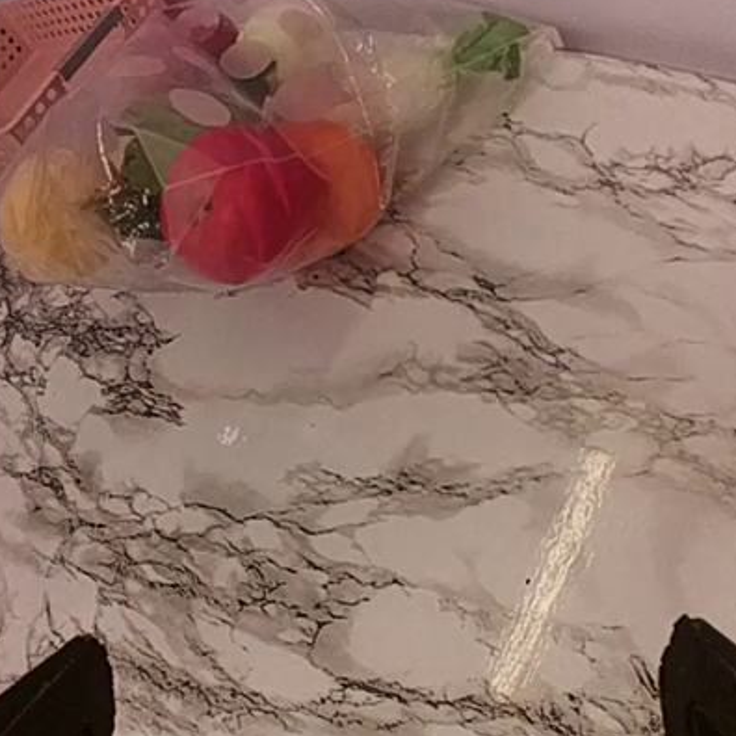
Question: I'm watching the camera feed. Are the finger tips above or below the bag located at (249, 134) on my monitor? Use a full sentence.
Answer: In the image, the finger tips are below the bag located at (249, 134).

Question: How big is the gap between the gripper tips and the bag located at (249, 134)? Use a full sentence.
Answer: The distance from the fingertips to the bag is 9.4 inches.

